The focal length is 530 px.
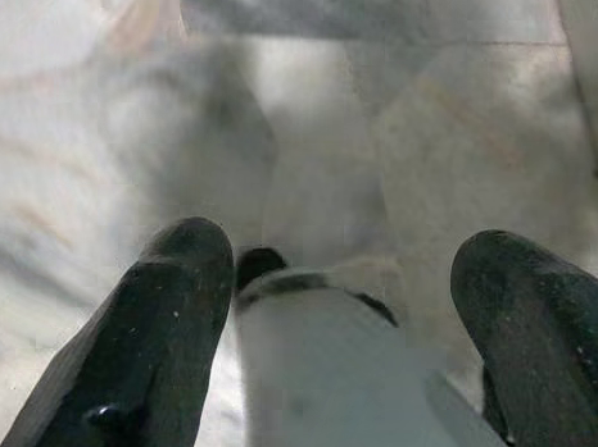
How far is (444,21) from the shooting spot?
0.660 m

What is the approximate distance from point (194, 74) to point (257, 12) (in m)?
0.113

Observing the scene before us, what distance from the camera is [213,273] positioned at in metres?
0.089

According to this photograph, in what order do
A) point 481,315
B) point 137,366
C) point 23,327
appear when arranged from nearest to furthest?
1. point 137,366
2. point 481,315
3. point 23,327

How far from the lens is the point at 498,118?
0.659 meters

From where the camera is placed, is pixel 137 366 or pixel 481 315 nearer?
pixel 137 366

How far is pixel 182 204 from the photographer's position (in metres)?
0.638

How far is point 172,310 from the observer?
0.068 meters

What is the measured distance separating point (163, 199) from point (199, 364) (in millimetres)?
580

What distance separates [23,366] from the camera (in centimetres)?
62.6

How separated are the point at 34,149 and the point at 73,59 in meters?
0.121

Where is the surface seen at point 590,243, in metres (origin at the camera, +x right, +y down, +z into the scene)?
(0.369, 0.026, 0.654)

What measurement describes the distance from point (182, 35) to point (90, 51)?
115mm

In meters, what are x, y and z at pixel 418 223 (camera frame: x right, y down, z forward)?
(0.148, -0.001, 0.647)

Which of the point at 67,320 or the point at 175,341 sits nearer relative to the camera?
the point at 175,341

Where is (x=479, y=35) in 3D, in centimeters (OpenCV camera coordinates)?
(23.3, -24.5, 66.3)

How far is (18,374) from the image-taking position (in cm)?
62.6

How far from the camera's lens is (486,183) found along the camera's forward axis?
2.145ft

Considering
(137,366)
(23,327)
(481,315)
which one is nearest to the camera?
(137,366)

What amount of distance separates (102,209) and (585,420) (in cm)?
63.7

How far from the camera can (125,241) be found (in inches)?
24.99

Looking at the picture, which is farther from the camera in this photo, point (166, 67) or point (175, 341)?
point (166, 67)

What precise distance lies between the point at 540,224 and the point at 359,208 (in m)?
0.231
